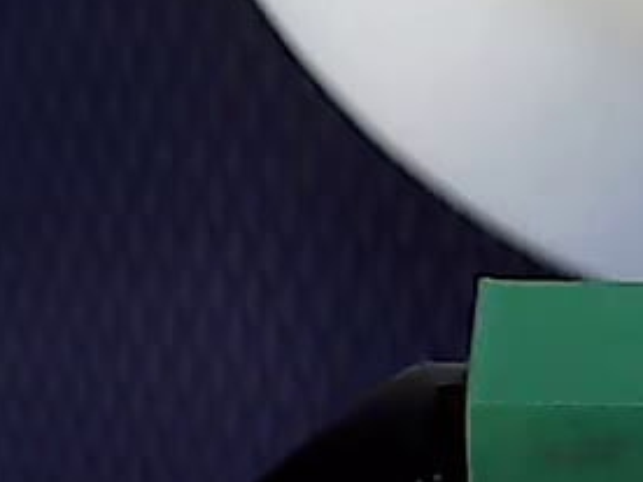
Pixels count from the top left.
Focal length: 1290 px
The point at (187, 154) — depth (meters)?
0.224 meters.
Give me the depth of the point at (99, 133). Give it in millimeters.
230 millimeters.
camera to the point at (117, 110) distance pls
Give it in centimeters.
22.7 centimeters.
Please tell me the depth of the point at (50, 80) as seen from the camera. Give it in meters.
0.230 meters.
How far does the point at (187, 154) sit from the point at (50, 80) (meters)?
0.032 meters.
